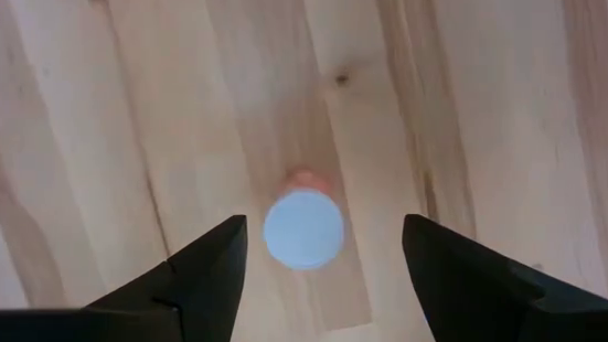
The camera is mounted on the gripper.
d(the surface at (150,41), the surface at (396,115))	12 centimeters.
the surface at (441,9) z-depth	16 centimeters.
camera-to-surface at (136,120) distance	18 centimeters.
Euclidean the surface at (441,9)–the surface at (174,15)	12 centimeters.
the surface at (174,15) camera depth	17 centimeters.
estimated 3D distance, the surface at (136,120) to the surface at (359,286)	14 centimeters.
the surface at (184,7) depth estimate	17 centimeters.
